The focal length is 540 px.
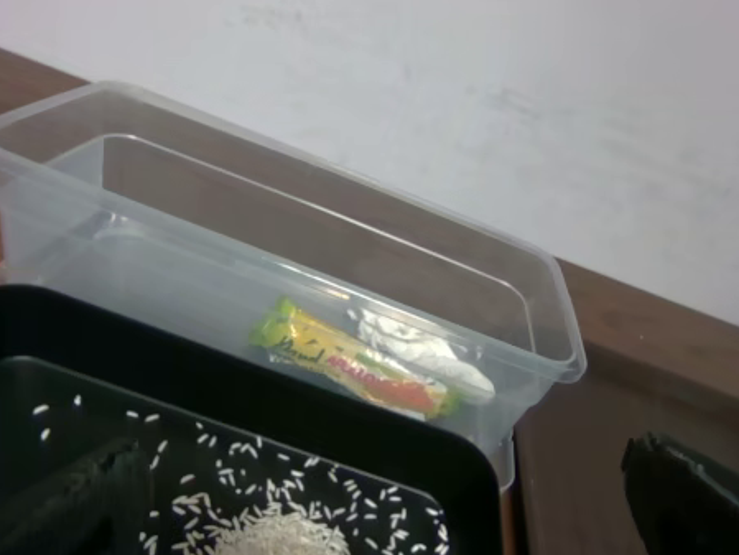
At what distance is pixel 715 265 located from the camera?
606mm

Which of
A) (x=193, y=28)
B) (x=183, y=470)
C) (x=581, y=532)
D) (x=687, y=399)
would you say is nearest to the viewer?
(x=183, y=470)

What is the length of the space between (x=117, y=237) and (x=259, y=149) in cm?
12.6

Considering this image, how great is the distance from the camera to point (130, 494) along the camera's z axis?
0.297 ft

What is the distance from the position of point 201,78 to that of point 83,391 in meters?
0.399

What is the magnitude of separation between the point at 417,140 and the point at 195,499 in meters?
0.431

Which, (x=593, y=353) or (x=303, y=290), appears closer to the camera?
(x=303, y=290)

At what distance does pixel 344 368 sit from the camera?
0.276 meters

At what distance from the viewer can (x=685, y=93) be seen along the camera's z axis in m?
0.517

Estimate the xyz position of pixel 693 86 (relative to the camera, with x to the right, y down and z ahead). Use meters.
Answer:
(0.320, -0.188, 0.513)

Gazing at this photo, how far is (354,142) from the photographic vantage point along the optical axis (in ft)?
1.908

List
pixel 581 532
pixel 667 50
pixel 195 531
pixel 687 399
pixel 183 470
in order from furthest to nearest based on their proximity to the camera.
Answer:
pixel 667 50 → pixel 687 399 → pixel 581 532 → pixel 183 470 → pixel 195 531

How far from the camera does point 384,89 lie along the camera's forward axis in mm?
550

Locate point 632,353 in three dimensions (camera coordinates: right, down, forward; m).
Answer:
(0.250, 0.072, 0.500)

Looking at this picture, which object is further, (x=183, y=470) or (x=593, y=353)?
(x=593, y=353)

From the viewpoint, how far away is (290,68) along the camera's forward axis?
0.550 metres

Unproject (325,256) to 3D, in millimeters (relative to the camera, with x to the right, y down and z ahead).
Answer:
(-32, -15, 385)

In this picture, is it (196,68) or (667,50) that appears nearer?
(667,50)

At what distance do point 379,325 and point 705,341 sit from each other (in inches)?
19.17

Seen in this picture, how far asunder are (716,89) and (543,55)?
0.175 m

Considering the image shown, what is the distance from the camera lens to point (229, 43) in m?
0.545

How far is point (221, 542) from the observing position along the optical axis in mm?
233

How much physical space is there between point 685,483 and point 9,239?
0.305 meters
